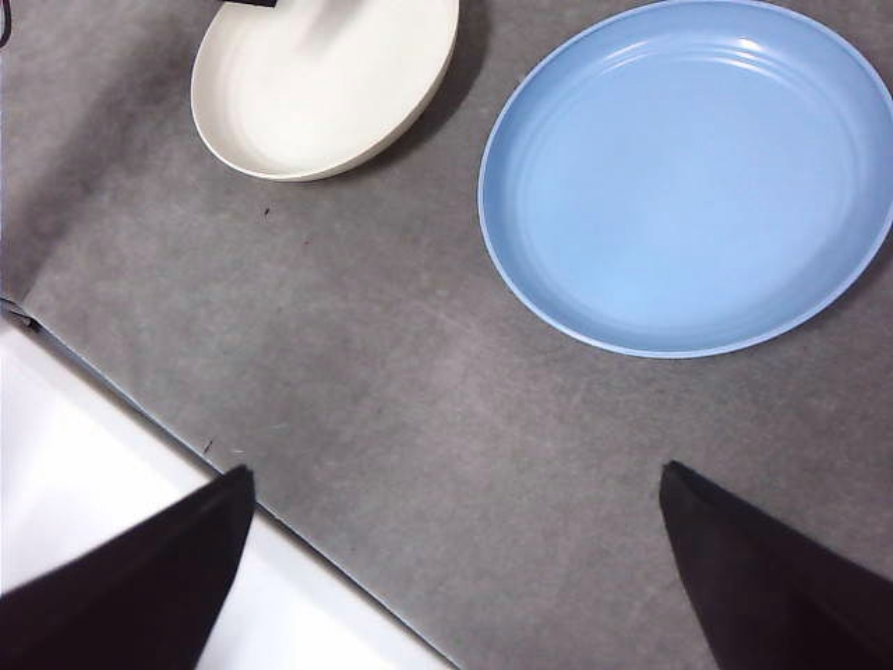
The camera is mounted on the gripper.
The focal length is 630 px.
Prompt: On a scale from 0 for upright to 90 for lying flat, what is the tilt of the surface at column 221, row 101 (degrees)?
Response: 56

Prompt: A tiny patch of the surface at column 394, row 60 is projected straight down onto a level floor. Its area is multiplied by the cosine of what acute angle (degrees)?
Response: 4

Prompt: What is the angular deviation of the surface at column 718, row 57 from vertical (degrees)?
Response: 89

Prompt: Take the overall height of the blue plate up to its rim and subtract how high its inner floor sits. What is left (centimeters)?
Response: 1.9

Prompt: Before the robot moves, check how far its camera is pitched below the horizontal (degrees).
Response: 64

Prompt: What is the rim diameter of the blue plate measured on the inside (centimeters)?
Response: 19.0

